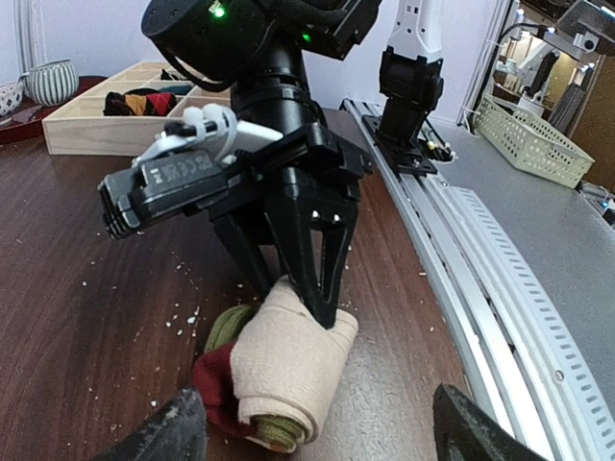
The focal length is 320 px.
[request] how far away is the spot at (351, 177) from the camera in this shot
In inches, please. Leave out the unit.
[reply] 6.9
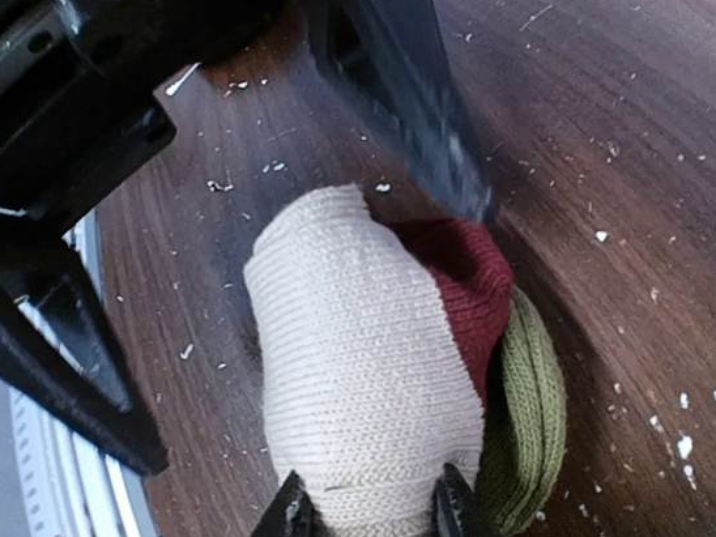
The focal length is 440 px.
[request] how far away is the spot at (303, 132) from the camera in this shot
In inches, please. Leave out the unit.
[reply] 6.9
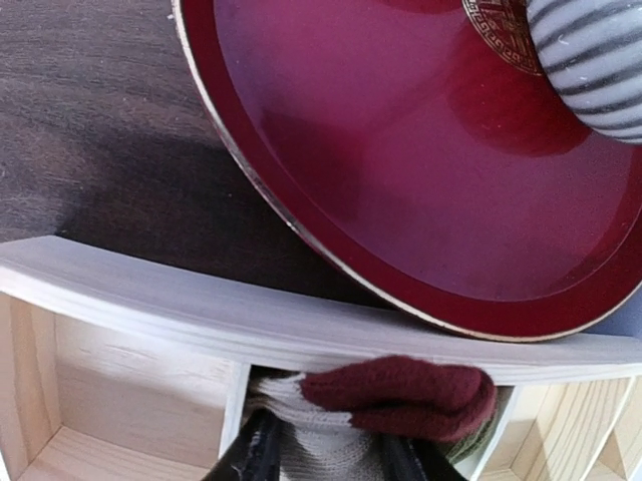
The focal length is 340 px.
[request] how far away is the spot at (605, 370) from the camera in this shot
In inches, please. Leave out the unit.
[reply] 3.7
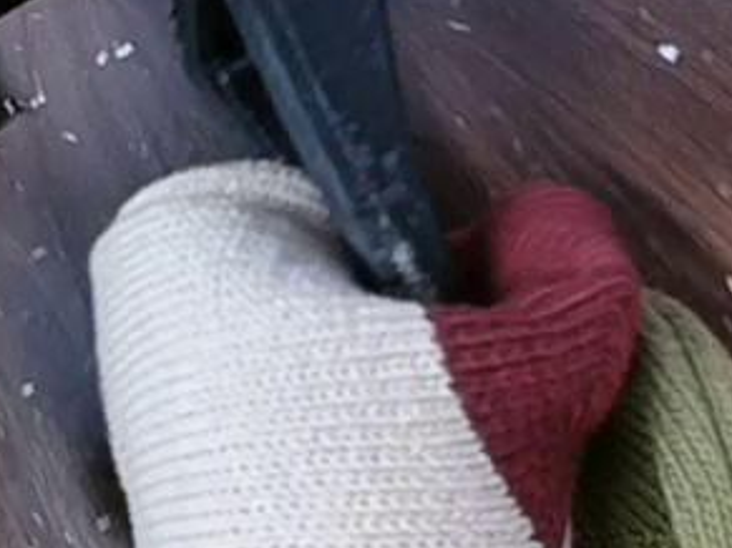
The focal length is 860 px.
[request] how far away is the spot at (300, 370) from the camera in this shot
In inches, please. Leave out the unit.
[reply] 2.9
